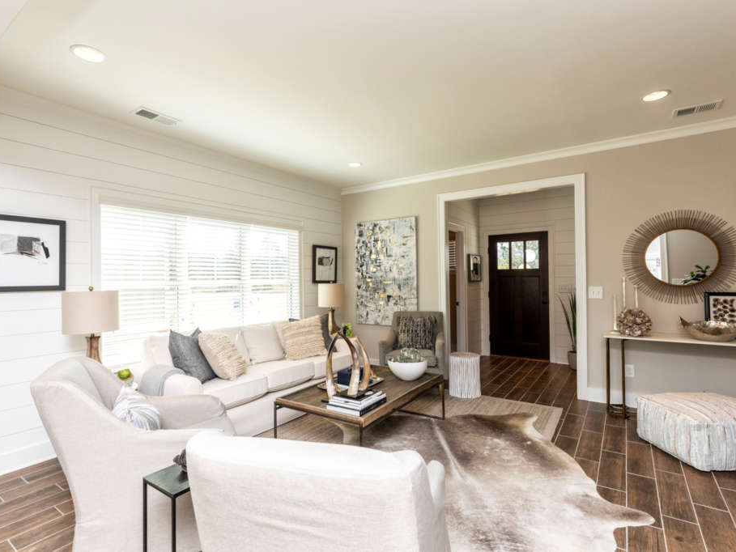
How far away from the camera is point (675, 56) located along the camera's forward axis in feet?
8.30

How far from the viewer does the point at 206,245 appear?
406 centimetres

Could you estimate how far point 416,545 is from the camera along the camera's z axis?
926 millimetres

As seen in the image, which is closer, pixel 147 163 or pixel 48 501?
pixel 48 501

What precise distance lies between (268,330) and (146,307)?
1171 millimetres

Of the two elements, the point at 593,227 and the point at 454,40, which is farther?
the point at 593,227

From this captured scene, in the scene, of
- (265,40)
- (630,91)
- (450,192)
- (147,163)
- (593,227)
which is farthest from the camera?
(450,192)

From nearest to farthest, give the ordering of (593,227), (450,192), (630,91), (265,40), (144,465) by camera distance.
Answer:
1. (144,465)
2. (265,40)
3. (630,91)
4. (593,227)
5. (450,192)

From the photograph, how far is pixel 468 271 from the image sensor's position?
6251 mm

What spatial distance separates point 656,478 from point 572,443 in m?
0.60

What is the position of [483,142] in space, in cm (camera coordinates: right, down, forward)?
(114, -132, 401)

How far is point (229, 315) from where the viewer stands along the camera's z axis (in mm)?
4269

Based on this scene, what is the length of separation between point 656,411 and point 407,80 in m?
2.97

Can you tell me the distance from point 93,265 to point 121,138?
1.11 m

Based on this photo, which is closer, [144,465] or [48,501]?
[144,465]

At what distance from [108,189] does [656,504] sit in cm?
434

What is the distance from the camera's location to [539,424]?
3.52m

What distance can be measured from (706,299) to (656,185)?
1117 millimetres

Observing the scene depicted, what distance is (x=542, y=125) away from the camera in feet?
11.9

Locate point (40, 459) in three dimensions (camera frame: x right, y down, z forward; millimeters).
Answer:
(-2379, 1332, 2838)

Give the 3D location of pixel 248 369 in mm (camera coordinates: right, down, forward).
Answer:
(-1096, 858, 3654)

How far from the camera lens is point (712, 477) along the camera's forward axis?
2600 millimetres

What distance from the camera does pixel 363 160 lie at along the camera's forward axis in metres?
4.54
